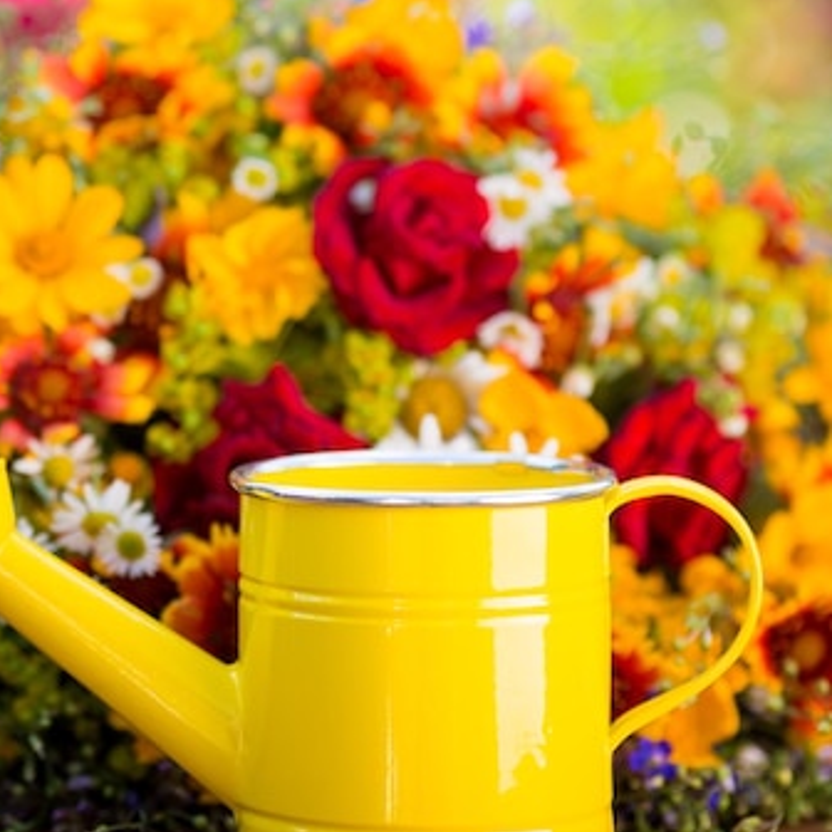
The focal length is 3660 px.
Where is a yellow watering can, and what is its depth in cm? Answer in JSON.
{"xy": [380, 667], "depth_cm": 92.4}
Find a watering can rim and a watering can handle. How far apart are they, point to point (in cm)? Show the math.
Watering can rim: pixel (424, 496), depth ≈ 92.5 cm
Watering can handle: pixel (751, 602), depth ≈ 95.1 cm
Offset across the image ≈ 9.1 cm
Depth offset = 95.1 − 92.5 = 2.6 cm
Total distance = √(offset across the image² + depth offset²) = √(9.1² + 2.6²) = 9.5 cm
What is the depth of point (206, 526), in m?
1.018
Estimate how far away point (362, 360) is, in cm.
101.9
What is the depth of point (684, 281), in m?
1.044
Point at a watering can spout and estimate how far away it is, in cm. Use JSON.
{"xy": [92, 635], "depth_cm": 95.5}
